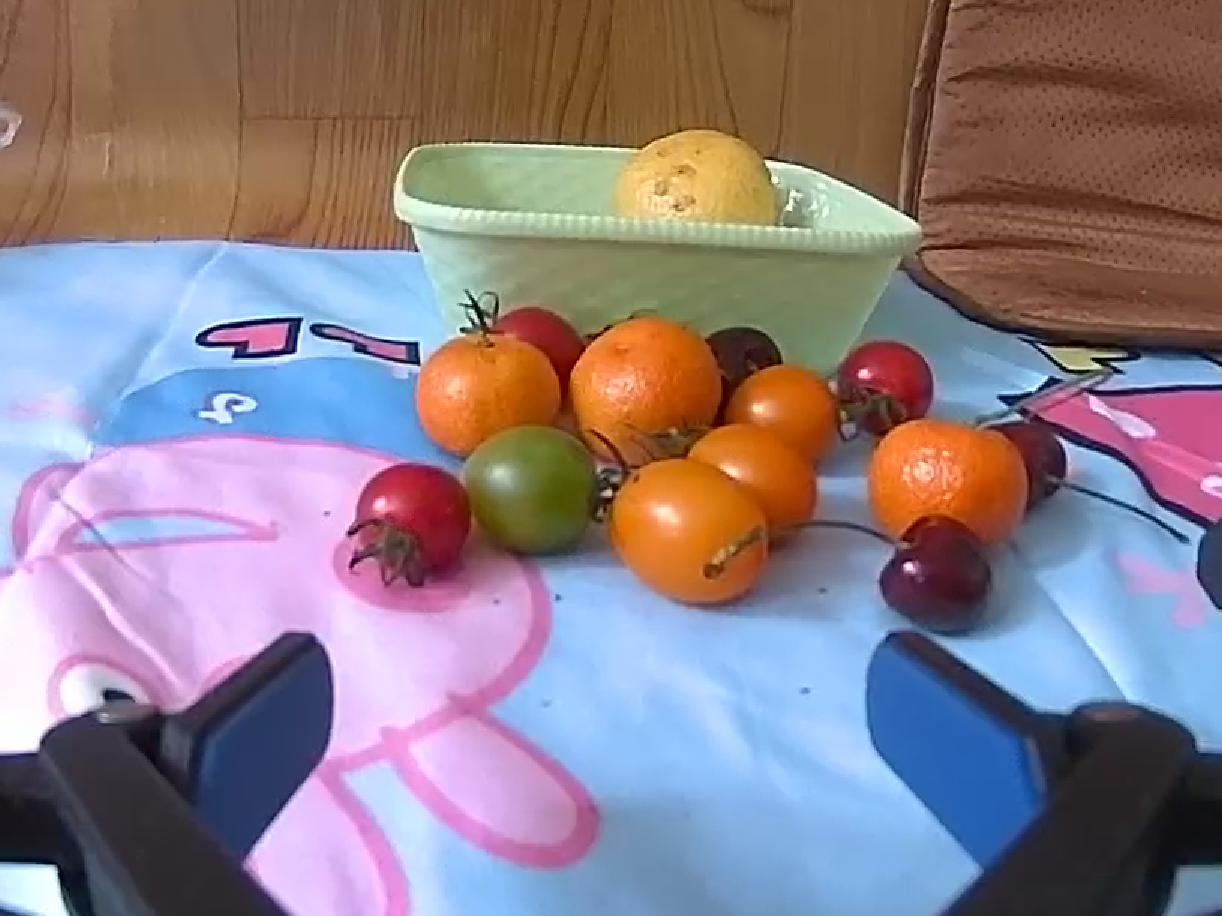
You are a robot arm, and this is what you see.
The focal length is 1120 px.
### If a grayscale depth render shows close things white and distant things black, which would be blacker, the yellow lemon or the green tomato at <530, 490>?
the yellow lemon

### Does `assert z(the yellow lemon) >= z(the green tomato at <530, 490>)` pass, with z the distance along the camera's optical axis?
yes

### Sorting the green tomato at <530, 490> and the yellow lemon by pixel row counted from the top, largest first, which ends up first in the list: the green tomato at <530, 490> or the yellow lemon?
the green tomato

